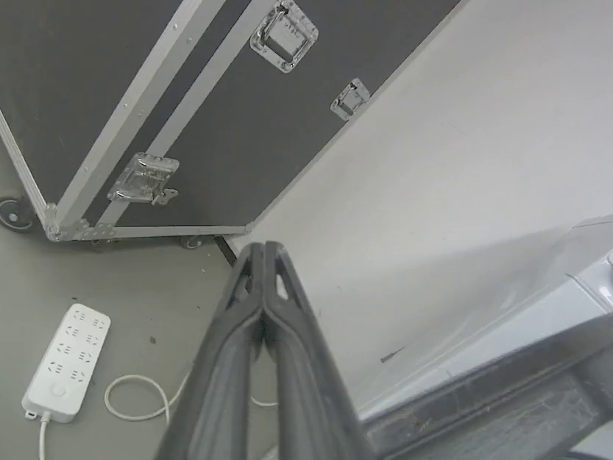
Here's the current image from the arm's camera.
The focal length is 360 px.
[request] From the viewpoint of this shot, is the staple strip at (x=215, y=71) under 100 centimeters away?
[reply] There isn't a staple strip in this view.
[request] Any white power strip in view?
[reply] yep
[request] Measure how much further back point (x=469, y=97) is relative to point (x=140, y=343). Report lengths in cm.
[reply] 22.9 centimeters
